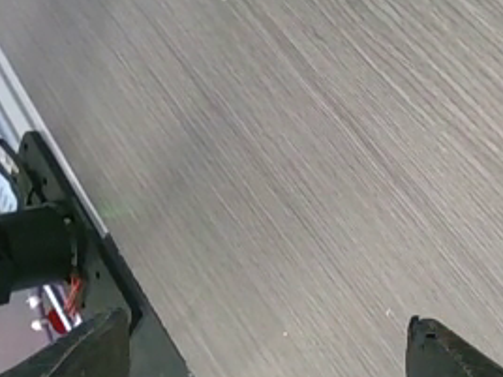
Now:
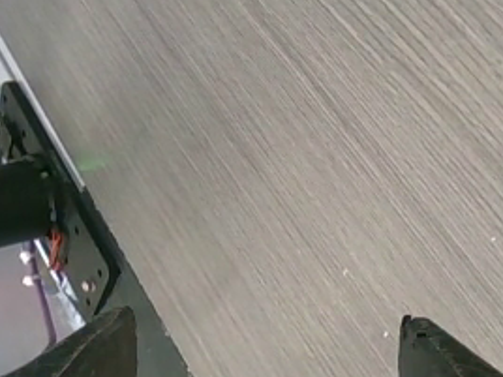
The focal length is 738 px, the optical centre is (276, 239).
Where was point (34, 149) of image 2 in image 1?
[56, 196]
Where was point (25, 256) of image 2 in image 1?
[33, 300]
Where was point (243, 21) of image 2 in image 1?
[293, 83]
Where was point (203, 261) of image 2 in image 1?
[236, 304]
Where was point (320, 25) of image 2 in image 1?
[372, 89]
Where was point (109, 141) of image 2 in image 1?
[140, 190]
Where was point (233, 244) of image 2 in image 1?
[270, 288]
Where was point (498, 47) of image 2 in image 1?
out of view
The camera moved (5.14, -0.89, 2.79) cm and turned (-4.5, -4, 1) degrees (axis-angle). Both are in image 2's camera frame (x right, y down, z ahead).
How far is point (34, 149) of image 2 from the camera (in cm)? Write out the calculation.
Same point in image 1: (56, 196)
Lens distortion: small
Without the rotation = (56, 196) rotated by (4.5, 4, -1) degrees = (108, 142)
Disparity in x = 108 − 34 = 74 px
Pixels from centre = 108 − 276 = -168 px
Depth = (focal length × move right − pixels from centre × move ahead) ÷ disparity = (738 × 5.14 − (-168) × 2.79) ÷ 74 = (3793.32 − (-468.72)) ÷ 74 = 4262.04 ÷ 74 = 57.6 cm
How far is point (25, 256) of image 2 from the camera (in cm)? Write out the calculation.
Same point in image 1: (33, 300)
Lens distortion: small
Without the rotation = (33, 300) rotated by (4.5, 4, -1) degrees = (90, 245)
Disparity in x = 90 − 25 = 65 px
Pixels from centre = 90 − 276 = -186 px
Depth = (focal length × move right − pixels from centre × move ahead) ÷ disparity = (738 × 5.14 − (-186) × 2.79) ÷ 65 = (3793.32 − (-518.94)) ÷ 65 = 4312.26 ÷ 65 = 66.3 cm
